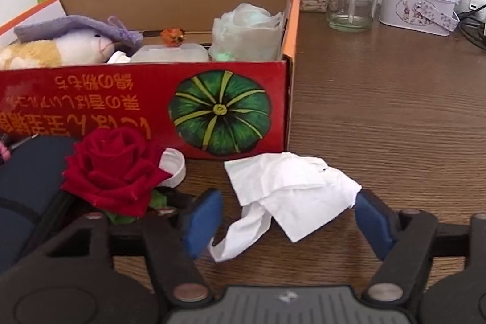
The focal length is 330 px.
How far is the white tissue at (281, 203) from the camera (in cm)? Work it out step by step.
True span ≈ 4.0 cm
Edges: (268, 153), (291, 240)
Span in the image = √((291 - 268)² + (240 - 153)²) = 90 px
Distance = focal length · true span / span in the image = 330 · 4.0 / 90 = 14.7 cm
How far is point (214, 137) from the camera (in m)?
0.193
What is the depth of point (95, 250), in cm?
6.6
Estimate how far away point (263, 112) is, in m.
0.181
